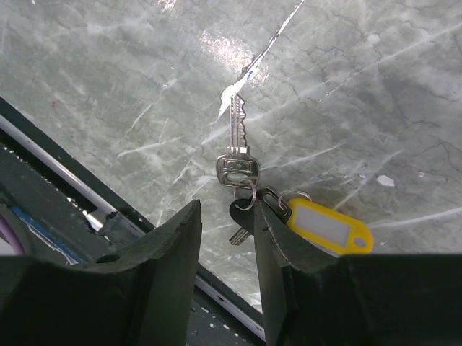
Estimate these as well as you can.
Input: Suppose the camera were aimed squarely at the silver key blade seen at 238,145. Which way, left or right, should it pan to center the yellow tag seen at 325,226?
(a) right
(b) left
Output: a
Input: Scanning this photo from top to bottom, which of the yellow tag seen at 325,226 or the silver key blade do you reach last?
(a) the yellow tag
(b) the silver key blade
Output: a
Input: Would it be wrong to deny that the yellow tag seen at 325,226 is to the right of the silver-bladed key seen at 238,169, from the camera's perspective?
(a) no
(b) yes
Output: b
